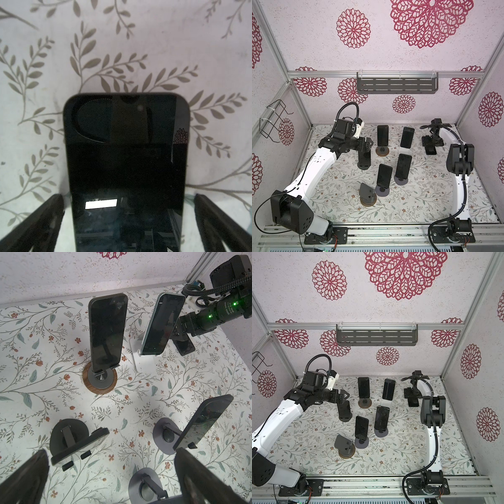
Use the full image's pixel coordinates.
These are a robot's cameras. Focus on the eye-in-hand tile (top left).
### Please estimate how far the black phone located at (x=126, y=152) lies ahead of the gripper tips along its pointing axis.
Around 8 mm to go.

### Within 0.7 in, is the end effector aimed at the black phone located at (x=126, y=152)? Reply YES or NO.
NO

